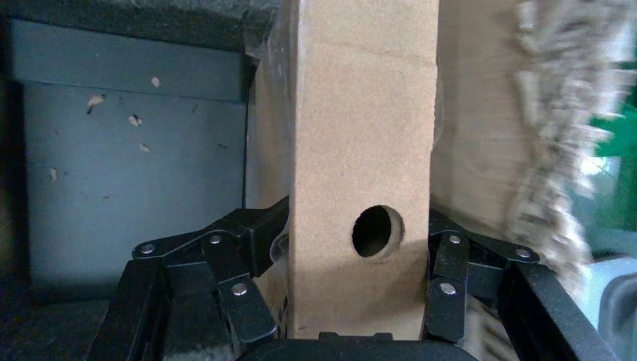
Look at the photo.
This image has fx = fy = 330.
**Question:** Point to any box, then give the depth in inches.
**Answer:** [364, 150], 4.3 inches

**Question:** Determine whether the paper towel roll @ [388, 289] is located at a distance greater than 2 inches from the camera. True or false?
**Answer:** Not found.

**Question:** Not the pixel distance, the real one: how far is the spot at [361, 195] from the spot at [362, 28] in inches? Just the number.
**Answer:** 2.1

